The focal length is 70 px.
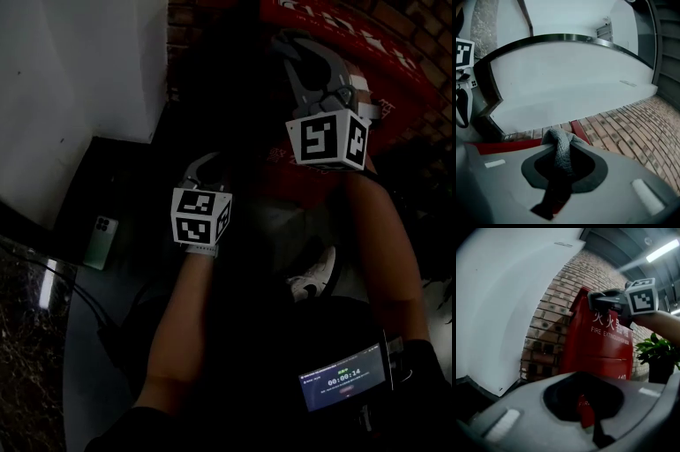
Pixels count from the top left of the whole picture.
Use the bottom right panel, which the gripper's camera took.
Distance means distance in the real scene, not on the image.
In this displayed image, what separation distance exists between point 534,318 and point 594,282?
68.6cm

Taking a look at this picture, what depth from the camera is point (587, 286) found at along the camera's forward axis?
48.2cm

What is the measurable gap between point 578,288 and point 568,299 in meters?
0.163

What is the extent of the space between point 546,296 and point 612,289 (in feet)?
1.290

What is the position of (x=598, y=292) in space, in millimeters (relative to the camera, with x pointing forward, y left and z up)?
(172, -94, 156)

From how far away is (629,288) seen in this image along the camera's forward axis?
0.281ft

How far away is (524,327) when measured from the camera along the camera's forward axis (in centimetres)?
30.7

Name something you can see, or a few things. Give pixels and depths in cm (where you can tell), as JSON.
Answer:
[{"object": "potted green plant", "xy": [663, 355]}, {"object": "red fire extinguisher box", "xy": [606, 343], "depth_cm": 21.1}]

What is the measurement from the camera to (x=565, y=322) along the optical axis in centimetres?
39.7

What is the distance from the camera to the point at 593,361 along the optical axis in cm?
19.1

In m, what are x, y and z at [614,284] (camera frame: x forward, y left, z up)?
(0.631, -0.634, 0.815)

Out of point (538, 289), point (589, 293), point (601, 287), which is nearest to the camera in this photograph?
point (589, 293)

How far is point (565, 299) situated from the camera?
41.8 centimetres

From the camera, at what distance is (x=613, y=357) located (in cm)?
21.3

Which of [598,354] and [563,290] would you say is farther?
[563,290]

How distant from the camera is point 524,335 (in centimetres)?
32.8

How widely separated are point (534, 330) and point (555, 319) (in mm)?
136

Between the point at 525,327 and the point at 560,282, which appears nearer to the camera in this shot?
the point at 525,327
